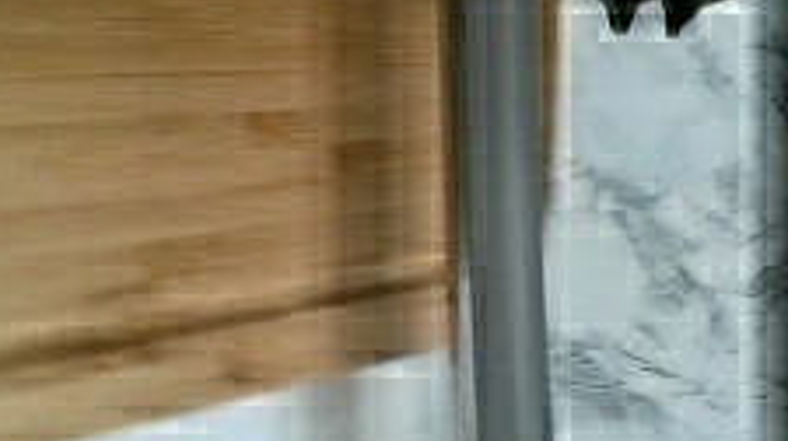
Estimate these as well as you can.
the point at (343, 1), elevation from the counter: 21 millimeters.
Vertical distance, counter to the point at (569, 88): 0 millimeters.
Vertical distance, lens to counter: 206 millimeters.
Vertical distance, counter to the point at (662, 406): 0 millimeters.
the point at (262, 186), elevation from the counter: 20 millimeters.
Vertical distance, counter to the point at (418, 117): 20 millimeters.
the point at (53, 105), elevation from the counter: 21 millimeters.
